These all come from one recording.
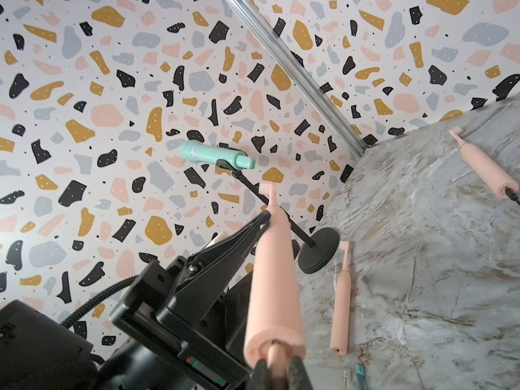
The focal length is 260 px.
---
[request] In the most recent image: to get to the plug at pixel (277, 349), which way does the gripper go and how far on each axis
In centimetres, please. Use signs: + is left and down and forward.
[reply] +0.2, -0.7, +0.3
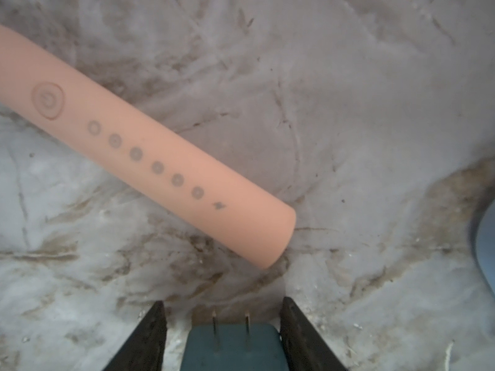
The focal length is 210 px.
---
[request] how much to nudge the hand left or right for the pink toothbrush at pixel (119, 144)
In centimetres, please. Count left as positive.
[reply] +3.3
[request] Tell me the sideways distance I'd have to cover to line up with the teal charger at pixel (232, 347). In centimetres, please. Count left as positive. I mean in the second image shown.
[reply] -0.5
